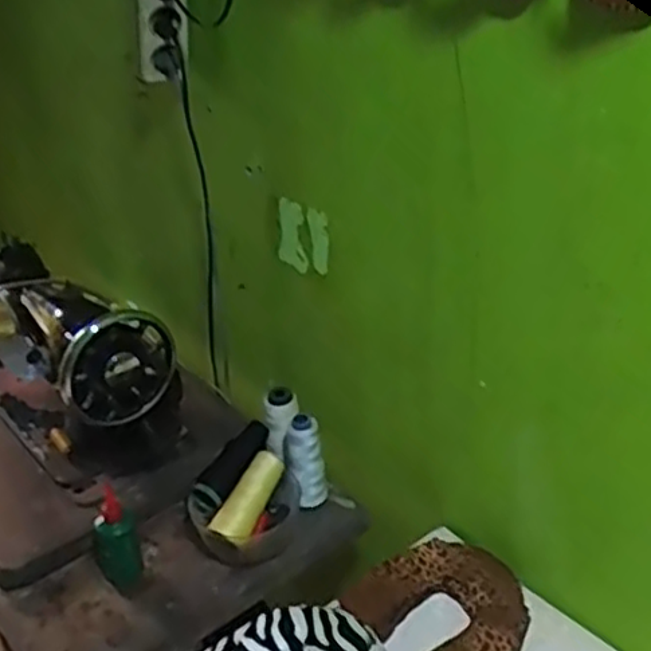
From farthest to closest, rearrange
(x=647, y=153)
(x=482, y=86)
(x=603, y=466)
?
(x=603, y=466) > (x=482, y=86) > (x=647, y=153)

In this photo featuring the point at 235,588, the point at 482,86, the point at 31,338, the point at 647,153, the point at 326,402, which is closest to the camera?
the point at 647,153

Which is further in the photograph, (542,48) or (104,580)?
(104,580)

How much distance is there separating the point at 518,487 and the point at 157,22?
1.965ft

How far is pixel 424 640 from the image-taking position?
79.7 cm

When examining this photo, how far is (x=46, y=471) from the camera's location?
1.026 metres

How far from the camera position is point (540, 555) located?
82.3 cm

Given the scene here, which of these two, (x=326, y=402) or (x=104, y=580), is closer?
(x=104, y=580)

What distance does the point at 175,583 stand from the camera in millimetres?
913

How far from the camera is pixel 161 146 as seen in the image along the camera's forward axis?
121.2 cm

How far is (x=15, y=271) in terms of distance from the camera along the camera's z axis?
1.092 m

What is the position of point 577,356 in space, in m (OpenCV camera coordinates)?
(0.207, 0.025, 0.701)

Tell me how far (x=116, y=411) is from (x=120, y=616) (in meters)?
0.224

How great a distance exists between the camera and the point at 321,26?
0.778 m

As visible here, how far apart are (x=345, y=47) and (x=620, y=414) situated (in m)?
0.404

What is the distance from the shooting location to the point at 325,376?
103.6 centimetres

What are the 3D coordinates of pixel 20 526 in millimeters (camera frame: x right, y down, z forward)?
(-348, 230, 952)

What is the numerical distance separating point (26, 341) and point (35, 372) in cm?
5.2

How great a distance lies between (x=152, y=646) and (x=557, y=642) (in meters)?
0.387

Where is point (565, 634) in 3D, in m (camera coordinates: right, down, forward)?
(0.220, 0.283, 0.790)

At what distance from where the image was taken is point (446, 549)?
863 mm

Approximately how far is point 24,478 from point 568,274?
68.8cm

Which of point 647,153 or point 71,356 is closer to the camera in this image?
point 647,153
